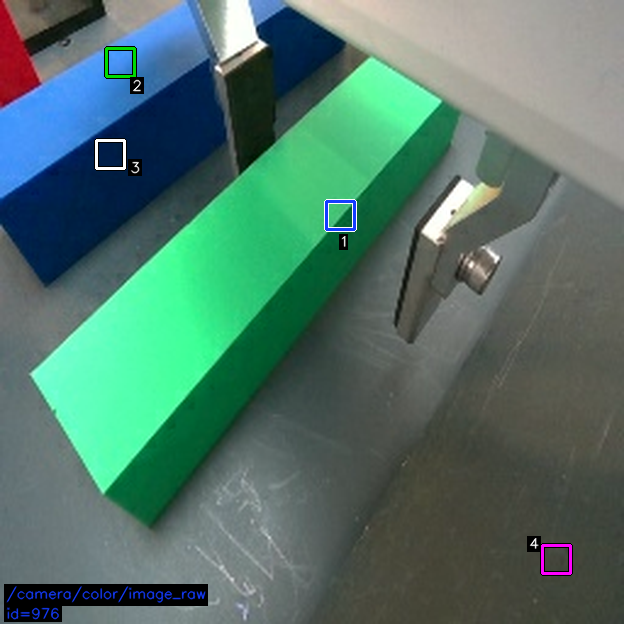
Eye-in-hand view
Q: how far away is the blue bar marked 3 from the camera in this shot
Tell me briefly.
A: I'd say 6.1 inches.
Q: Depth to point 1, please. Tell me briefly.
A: About 5.3 inches.
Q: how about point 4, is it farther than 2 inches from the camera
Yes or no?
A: yes
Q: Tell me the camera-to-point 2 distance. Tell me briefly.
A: Somewhere near 6.6 inches.
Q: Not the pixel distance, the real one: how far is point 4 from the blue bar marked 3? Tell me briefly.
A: roughly 7.0 inches
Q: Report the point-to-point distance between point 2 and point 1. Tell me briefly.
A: 4.5 inches or so.
